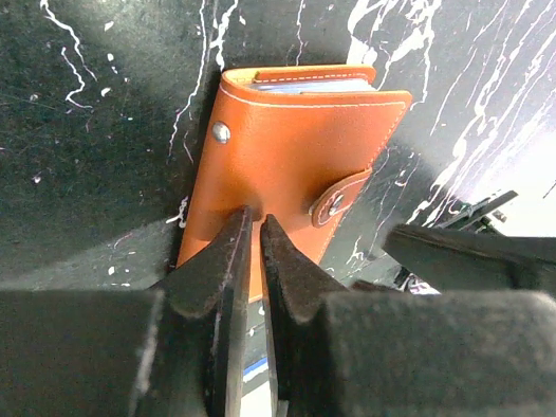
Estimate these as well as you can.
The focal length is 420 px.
The distance from the gripper fingertips to the card holder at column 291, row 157 is what? Answer in millimetres. 28
